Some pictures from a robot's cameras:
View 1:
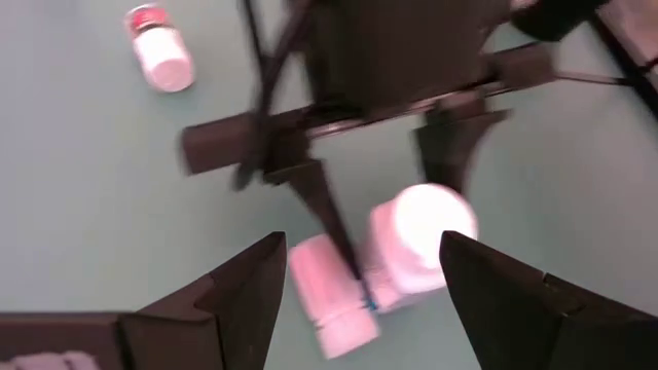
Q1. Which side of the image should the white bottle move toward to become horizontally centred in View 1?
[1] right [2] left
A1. [2]

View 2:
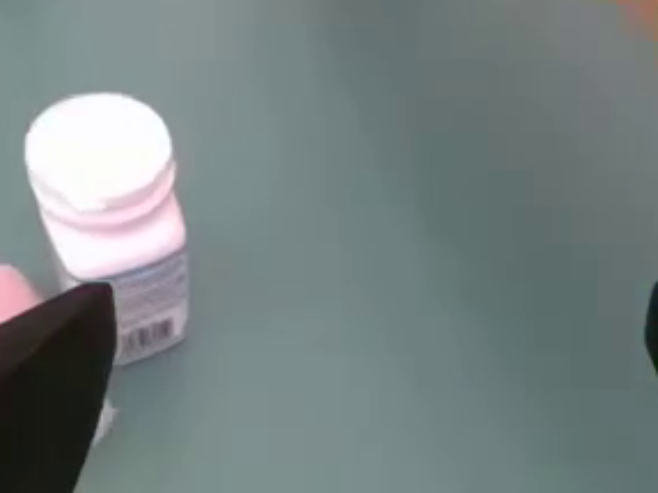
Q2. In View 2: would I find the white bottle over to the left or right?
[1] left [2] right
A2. [1]

